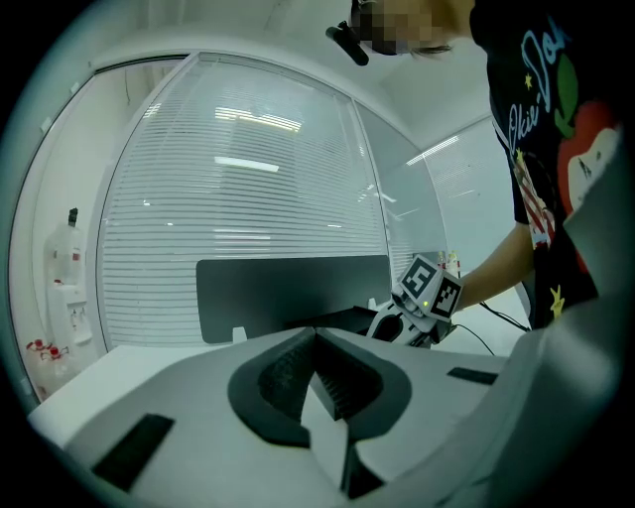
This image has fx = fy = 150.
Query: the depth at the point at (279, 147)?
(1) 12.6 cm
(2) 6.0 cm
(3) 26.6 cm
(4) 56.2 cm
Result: 4
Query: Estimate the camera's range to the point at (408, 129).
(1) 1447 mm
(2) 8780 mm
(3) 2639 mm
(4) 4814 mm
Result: 1
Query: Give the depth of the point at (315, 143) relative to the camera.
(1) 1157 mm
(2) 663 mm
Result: 2
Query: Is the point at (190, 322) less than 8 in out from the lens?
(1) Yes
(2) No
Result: 2
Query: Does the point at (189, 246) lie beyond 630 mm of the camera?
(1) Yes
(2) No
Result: 2
